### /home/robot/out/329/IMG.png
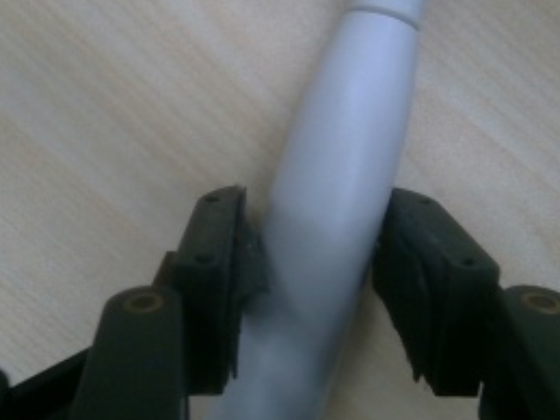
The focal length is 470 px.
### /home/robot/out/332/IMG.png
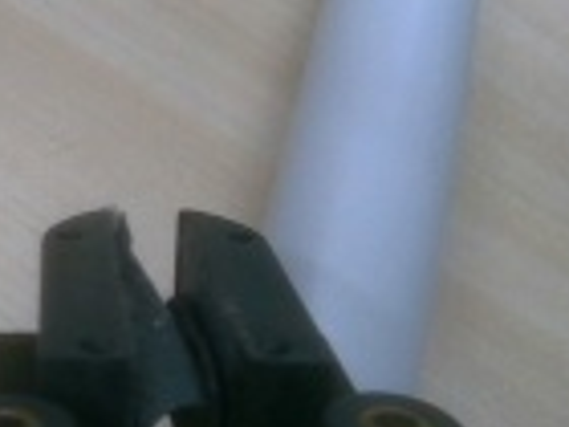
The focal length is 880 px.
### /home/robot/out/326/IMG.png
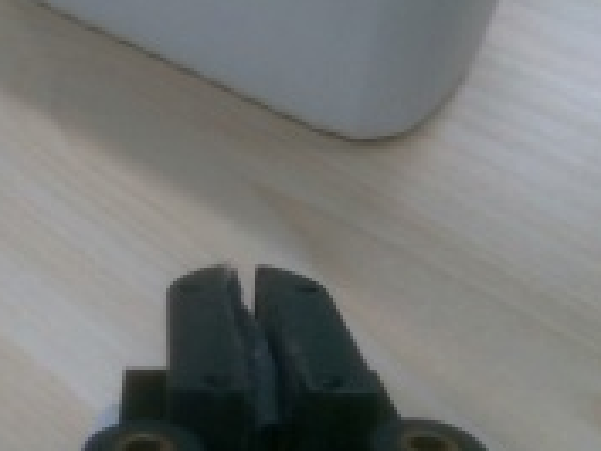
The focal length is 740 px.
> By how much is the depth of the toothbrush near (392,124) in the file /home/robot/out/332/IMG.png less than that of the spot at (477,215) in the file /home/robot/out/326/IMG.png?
0.045 meters.
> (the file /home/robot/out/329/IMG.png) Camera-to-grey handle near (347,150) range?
0.085 meters.
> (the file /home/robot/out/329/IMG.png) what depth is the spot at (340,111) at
0.090 meters.
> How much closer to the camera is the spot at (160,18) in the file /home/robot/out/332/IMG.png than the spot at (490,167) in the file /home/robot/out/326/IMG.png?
0.034 meters.
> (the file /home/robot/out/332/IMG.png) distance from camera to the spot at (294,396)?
0.077 meters.
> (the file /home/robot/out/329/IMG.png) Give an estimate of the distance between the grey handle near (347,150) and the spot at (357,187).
0.007 meters.
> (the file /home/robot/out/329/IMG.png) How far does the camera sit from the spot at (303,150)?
0.087 meters.
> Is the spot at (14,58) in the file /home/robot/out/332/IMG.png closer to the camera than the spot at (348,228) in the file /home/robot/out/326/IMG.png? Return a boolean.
True
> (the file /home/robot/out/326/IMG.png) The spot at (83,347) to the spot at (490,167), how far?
0.113 meters.
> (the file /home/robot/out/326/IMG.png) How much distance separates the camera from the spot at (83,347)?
0.156 meters.
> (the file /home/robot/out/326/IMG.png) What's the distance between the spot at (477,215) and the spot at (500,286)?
0.021 meters.
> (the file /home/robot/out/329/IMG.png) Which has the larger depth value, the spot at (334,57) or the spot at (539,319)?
The spot at (334,57).
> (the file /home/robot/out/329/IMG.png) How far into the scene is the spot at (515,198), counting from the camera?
0.119 meters.
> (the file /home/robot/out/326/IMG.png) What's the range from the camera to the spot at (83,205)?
0.180 meters.
